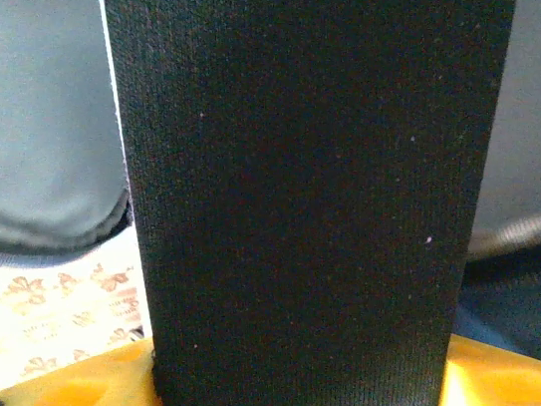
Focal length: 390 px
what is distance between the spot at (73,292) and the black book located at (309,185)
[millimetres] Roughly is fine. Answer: 744 mm
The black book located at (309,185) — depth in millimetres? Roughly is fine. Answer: 61 mm
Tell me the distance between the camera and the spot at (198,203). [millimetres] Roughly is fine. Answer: 62 mm
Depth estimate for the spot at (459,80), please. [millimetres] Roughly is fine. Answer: 56 mm
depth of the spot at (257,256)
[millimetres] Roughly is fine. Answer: 64 mm
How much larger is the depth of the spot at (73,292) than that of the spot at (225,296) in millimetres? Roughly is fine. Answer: 630 mm
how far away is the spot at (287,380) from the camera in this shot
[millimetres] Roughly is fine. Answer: 71 mm
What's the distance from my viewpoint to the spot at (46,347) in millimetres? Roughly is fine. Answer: 676 mm
